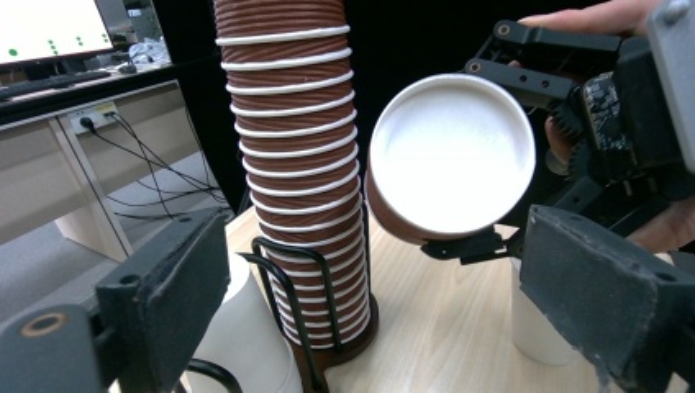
Question: Say the depth of the point at (x=245, y=84). Report lengths in centimeters. A rough figure will do.
Answer: 22 centimetres.

Question: How far is the point at (x=153, y=284) located from the point at (x=228, y=197) (centimeters)? A rough figure will do.
Answer: 157 centimetres.

Question: How far away does the point at (x=228, y=197) sit from the point where this was shot (centimeters)? A rough figure will do.
Answer: 156 centimetres.

Question: Work out how far the point at (x=558, y=369) is from the camera's viewpoint. Report lengths in centimeters. A rough figure will do.
Answer: 30 centimetres.

